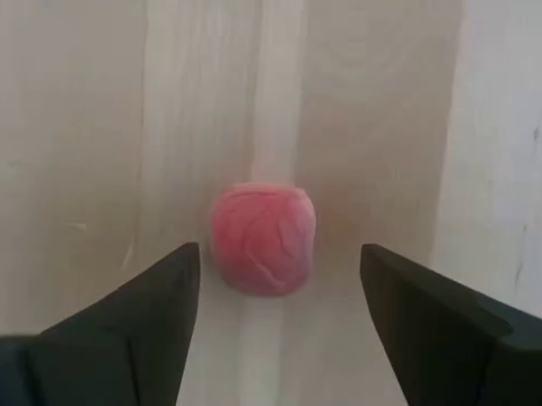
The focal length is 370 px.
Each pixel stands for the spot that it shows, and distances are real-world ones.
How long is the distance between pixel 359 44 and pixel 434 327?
9.3 cm

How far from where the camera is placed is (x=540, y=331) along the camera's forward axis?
0.064 metres

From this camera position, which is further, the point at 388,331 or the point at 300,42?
the point at 300,42

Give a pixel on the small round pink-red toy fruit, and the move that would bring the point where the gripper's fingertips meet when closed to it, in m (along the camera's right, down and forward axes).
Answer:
[263, 238], offset (-0.003, -0.008, -0.005)

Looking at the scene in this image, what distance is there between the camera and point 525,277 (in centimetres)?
14.6

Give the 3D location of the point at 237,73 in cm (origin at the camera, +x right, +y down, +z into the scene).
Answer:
(-1.1, -4.2, 11.9)

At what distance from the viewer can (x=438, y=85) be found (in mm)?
132

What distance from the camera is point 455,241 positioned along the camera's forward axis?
0.139 m

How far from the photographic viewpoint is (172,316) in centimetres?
8.0

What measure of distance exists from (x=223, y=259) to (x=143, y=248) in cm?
3.0

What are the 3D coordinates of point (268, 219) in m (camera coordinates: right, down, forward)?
(-0.001, 0.005, 0.106)

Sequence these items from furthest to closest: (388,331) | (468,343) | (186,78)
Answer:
1. (186,78)
2. (388,331)
3. (468,343)

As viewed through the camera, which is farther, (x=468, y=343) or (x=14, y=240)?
(x=14, y=240)

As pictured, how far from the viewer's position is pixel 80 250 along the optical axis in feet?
0.377

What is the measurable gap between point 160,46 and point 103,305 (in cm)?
8.5

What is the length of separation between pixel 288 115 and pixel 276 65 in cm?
1.7

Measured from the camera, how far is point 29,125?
10.9 cm

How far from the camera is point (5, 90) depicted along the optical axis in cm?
10.6
